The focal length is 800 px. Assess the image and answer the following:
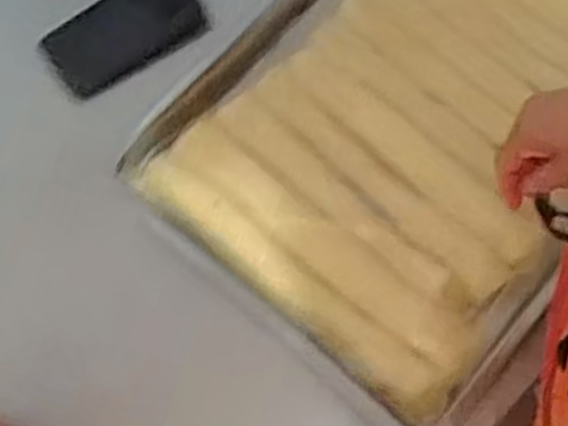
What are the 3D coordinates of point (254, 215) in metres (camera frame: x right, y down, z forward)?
(-0.021, 0.002, 0.726)

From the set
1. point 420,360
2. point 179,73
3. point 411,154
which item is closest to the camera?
point 420,360

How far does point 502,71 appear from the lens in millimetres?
748

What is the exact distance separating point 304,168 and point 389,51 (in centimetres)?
14.6

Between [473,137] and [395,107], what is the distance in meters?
0.079

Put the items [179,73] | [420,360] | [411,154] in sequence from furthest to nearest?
[179,73], [411,154], [420,360]

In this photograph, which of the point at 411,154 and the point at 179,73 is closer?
the point at 411,154

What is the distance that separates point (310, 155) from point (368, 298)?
147mm

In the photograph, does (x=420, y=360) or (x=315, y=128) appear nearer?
(x=420, y=360)

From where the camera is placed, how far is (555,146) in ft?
1.867

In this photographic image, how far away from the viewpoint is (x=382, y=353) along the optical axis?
673 mm

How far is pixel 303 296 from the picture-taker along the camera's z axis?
69.7cm

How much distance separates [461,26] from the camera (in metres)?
0.768

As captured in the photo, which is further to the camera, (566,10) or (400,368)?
(566,10)

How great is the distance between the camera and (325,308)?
693 millimetres

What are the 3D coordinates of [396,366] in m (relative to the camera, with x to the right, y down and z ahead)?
(0.097, 0.129, 0.666)

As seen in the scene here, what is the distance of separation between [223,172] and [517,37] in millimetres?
308

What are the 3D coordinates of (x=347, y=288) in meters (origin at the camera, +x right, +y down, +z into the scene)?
(0.059, 0.065, 0.695)

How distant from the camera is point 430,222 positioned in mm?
705

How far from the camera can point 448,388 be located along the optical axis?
65.3cm

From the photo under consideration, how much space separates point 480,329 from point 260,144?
263mm

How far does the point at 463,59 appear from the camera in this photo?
761 millimetres

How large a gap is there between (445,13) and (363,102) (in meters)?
0.124
